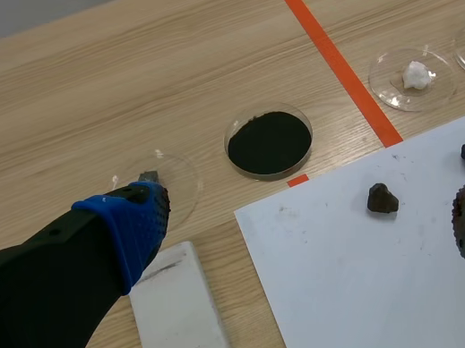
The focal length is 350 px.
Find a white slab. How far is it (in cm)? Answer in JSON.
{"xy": [176, 316], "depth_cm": 27.7}
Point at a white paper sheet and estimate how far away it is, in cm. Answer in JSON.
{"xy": [395, 285], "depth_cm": 28.4}
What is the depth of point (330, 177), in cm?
33.5
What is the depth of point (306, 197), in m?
0.328
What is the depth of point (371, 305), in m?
0.279
